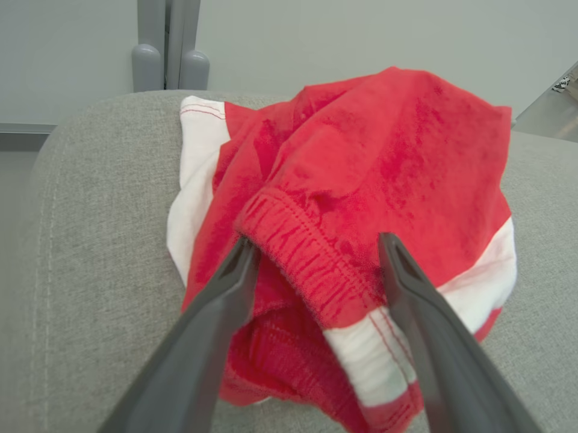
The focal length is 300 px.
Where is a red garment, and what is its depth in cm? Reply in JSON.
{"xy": [363, 160], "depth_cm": 11.4}
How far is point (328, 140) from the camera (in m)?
0.110
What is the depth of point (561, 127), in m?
2.303
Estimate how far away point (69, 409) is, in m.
0.115
